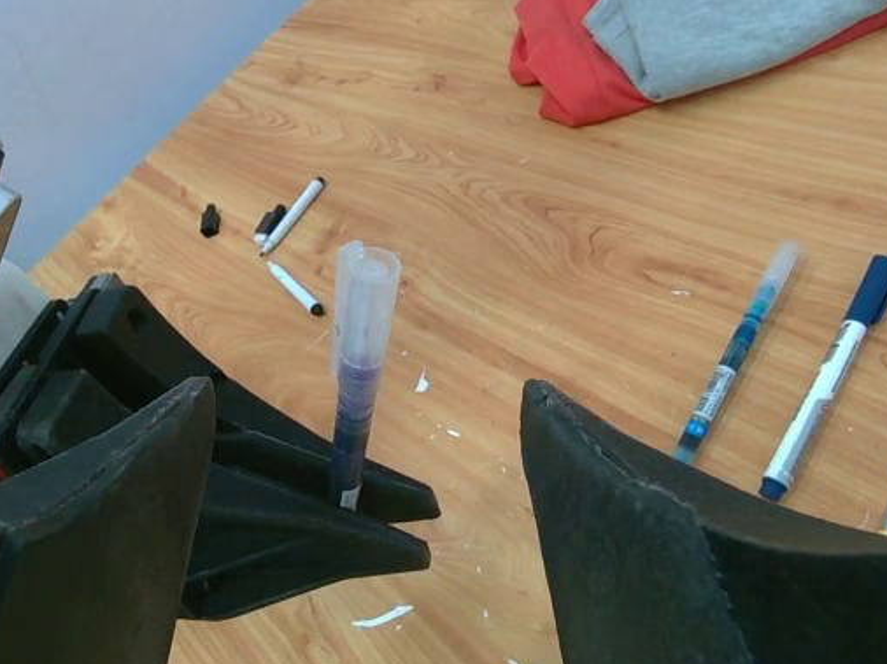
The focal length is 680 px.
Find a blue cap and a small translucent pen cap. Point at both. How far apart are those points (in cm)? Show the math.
Blue cap: at (877, 289), depth ≈ 33.2 cm
Small translucent pen cap: at (367, 277), depth ≈ 15.0 cm
Difference in the image plane ≈ 25.0 cm
Depth difference = 33.2 − 15.0 = 18.2 cm
Total distance = √(difference in the image plane² + depth difference²) = √(25.0² + 18.2²) = 30.9 cm
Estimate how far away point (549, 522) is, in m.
0.126
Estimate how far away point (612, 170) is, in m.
0.460
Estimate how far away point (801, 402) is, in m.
0.325
